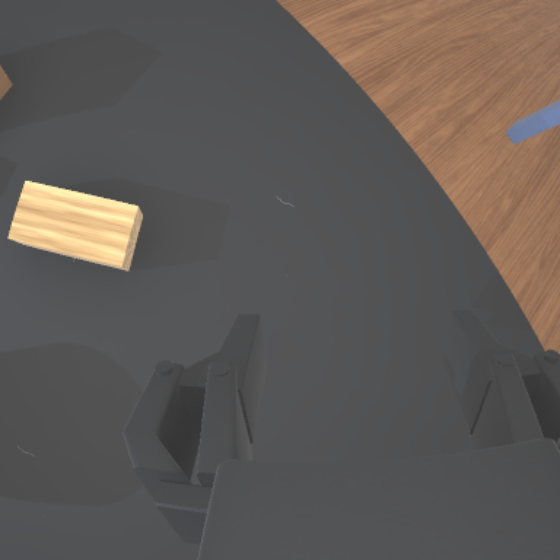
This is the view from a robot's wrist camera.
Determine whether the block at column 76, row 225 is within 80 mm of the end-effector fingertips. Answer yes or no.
no
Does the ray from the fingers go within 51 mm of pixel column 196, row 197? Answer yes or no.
no
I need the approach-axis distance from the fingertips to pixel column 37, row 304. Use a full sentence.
Looking down the gripper's axis, the fingertips are behind pixel column 37, row 304 by 29 mm.
